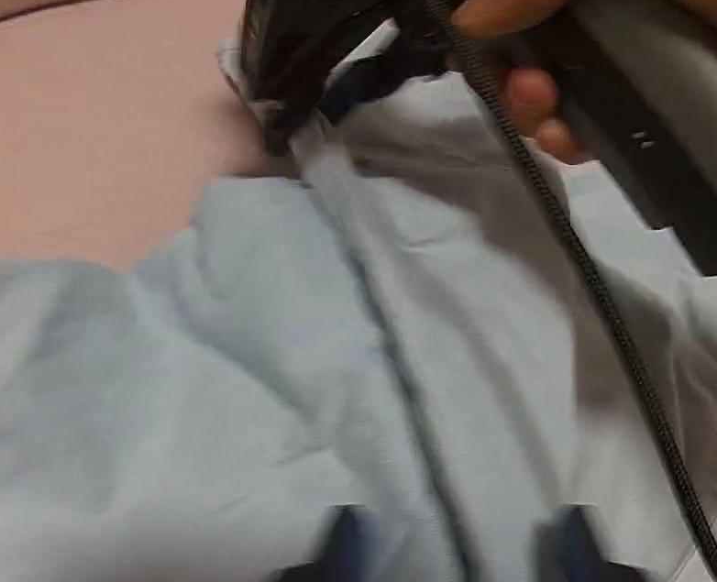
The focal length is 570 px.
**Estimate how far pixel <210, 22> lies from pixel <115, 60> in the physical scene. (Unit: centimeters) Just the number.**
6.4

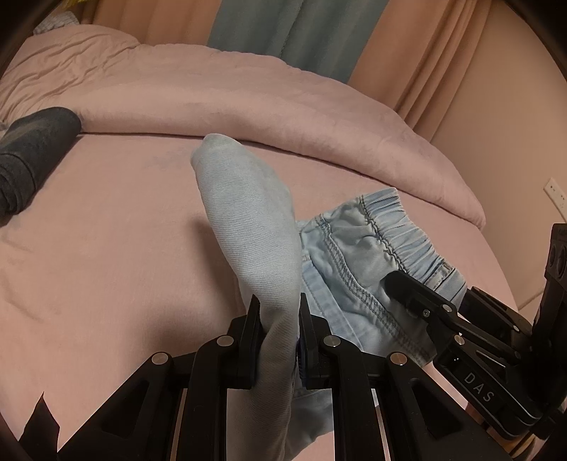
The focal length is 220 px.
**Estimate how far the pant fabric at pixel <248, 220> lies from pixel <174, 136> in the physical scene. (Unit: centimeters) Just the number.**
32.6

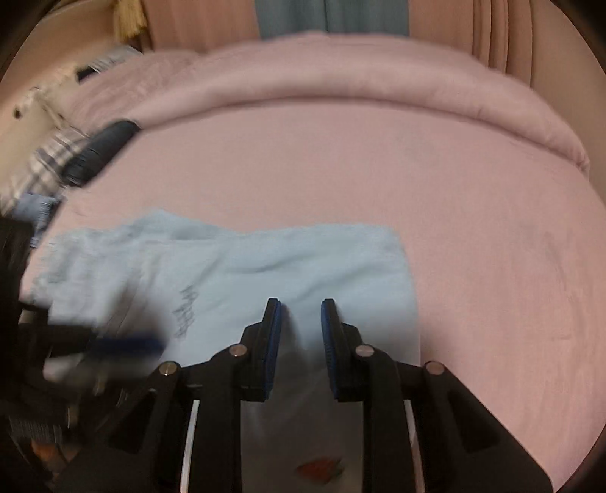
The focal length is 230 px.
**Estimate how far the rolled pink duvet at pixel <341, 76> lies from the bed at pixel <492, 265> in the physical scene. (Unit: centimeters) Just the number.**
36.9

